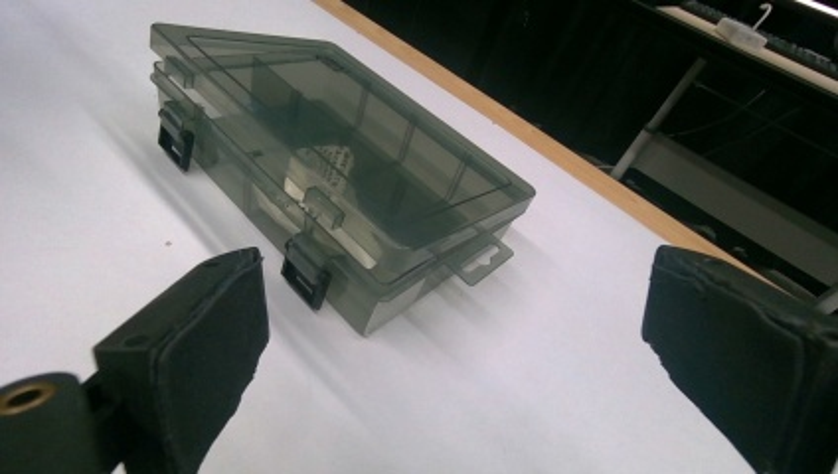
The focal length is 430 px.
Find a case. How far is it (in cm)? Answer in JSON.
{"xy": [392, 160], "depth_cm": 31.9}
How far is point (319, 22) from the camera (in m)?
0.481
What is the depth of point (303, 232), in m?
0.193
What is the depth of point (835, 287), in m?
1.375
